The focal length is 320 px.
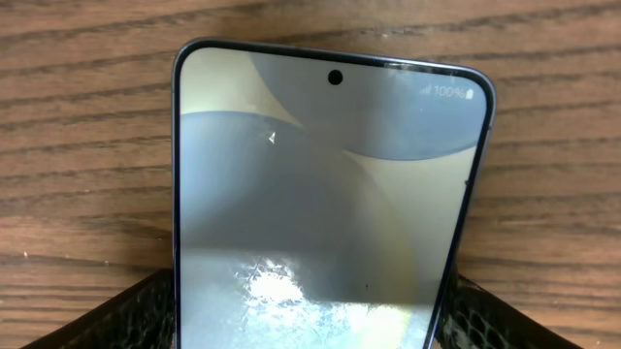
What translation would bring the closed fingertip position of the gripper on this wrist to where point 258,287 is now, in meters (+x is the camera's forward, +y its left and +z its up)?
(-0.010, 0.013, 0.004)

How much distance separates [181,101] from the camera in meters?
0.073

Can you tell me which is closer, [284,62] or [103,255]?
[284,62]

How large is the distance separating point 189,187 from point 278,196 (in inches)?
0.88

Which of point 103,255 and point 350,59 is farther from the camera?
point 103,255

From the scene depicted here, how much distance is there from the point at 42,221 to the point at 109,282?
0.026 m

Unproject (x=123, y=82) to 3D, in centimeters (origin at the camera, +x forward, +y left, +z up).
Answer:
(7.8, 4.7, 2.3)

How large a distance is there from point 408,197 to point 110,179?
8.0 centimetres

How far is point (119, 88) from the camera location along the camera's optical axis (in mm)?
79

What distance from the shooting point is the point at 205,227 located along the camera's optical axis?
81mm

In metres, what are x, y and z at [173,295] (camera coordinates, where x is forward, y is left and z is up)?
(0.090, 0.040, -0.034)

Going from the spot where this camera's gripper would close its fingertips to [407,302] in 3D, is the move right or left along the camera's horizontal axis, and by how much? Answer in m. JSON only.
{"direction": "right", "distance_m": 0.027}

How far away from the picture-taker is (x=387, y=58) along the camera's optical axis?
0.073m

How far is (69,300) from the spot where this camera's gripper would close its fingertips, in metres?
0.075

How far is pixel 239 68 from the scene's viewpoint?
7.2cm

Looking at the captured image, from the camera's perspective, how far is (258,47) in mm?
72

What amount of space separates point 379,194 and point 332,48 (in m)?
0.037

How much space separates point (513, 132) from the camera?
0.265ft

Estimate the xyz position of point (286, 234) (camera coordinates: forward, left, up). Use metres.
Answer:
(0.081, 0.006, -0.015)

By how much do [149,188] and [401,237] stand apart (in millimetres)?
69

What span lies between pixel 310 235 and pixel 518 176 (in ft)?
0.190

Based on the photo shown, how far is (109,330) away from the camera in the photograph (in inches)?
2.49

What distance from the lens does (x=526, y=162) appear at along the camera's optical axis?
0.272 feet
